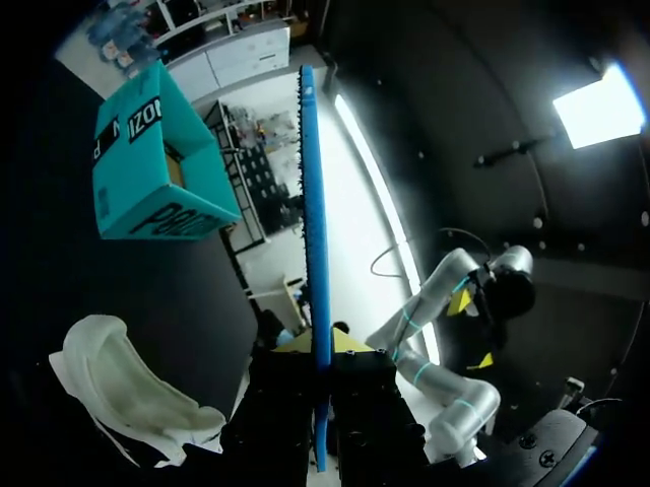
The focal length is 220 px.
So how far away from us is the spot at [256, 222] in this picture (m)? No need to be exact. 2.6 m
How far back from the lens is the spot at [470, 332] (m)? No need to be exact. 3.1 m
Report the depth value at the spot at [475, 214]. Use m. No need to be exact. 2.3 m
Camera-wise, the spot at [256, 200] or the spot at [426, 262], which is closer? The spot at [256, 200]
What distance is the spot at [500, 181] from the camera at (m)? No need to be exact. 1.7 m
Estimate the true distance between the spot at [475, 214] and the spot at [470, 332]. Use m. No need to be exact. 2.3 m
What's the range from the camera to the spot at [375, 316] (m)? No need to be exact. 3.4 m
